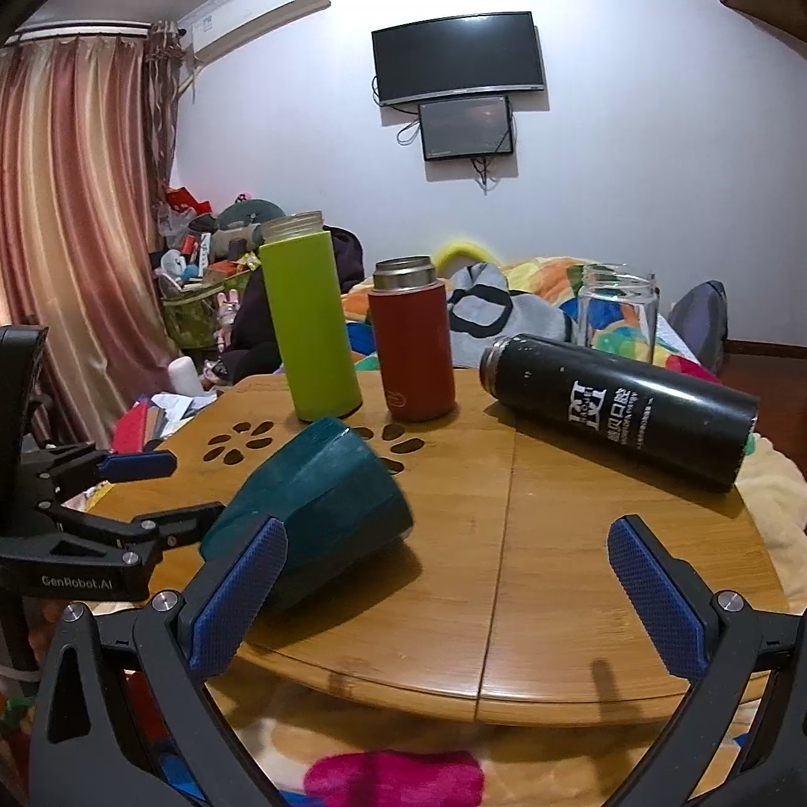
From end to end, how long is the red flask (inches)? Round it.
=> 5
Hey, how wide's the red flask (inches)? Round it.
=> 2
Calculate the distance from the red flask at [409, 318] to the green bottle at [298, 259]. (in inches) Round it.
=> 4
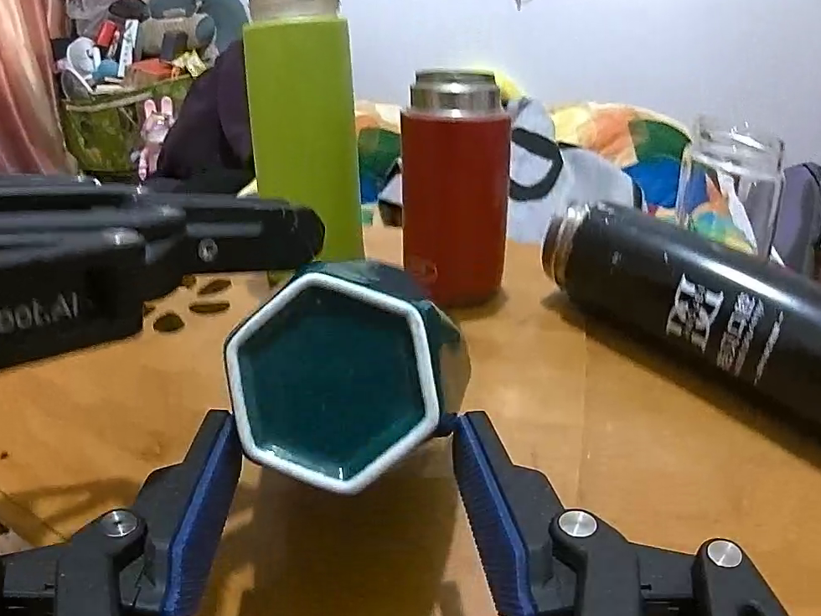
Hey, how wide's the dark teal hexagonal cup (inches)? Round it.
=> 2
Calculate the distance from the red flask at [457, 127] to the green bottle at [299, 59]. (in inches) Round it.
=> 4
